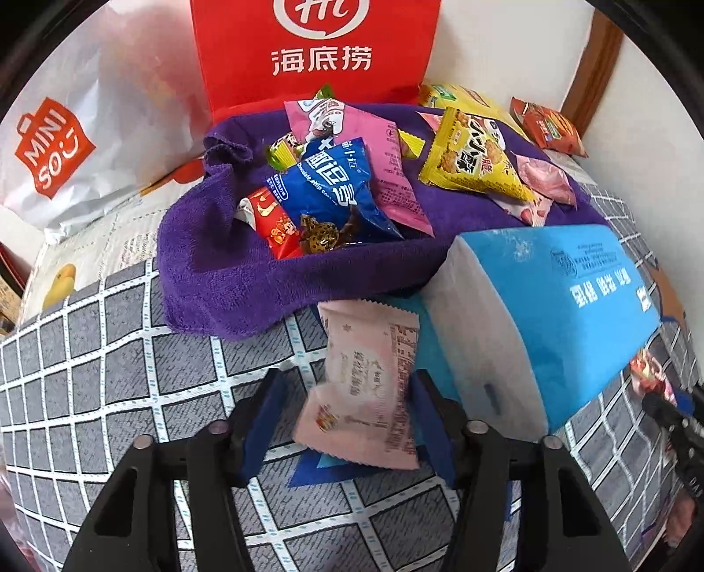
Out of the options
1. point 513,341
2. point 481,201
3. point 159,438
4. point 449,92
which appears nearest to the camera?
point 513,341

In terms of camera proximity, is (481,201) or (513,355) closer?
(513,355)

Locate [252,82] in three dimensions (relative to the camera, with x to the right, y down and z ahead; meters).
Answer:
(-0.089, -0.210, 0.178)

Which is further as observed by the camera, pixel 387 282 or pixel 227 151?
pixel 227 151

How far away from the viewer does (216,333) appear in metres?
0.120

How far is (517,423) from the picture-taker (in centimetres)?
7.9

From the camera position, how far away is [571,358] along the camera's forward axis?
73 millimetres

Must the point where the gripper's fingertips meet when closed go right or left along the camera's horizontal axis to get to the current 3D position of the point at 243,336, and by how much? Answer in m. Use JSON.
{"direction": "left", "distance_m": 0.047}

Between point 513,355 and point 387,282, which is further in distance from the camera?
point 387,282

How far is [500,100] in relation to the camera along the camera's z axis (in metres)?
0.330

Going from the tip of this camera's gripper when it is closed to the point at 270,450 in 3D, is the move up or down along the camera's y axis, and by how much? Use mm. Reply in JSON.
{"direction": "down", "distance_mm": 30}

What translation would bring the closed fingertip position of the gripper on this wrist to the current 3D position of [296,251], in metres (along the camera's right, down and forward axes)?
(-0.027, -0.064, 0.011)

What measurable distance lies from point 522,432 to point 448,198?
0.171 m

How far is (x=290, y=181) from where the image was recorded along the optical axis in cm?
11.6

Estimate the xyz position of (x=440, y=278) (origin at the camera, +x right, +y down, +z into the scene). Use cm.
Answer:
(4.4, -1.3, 12.2)

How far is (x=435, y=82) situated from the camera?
265 mm

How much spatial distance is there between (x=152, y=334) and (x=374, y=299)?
0.126 meters

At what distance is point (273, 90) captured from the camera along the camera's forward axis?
7.58 inches

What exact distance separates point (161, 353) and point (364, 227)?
0.414ft

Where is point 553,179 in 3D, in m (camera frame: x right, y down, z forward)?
(0.184, -0.113, 0.170)

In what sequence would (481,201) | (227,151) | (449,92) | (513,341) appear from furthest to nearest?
1. (449,92)
2. (481,201)
3. (227,151)
4. (513,341)

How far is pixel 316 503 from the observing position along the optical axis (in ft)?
0.311

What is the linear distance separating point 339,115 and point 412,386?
13.8 cm

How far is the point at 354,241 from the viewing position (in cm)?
13.2

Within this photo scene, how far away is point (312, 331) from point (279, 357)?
0.020 metres

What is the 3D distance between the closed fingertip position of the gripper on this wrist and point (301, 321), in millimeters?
35

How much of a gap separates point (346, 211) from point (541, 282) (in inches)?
3.53
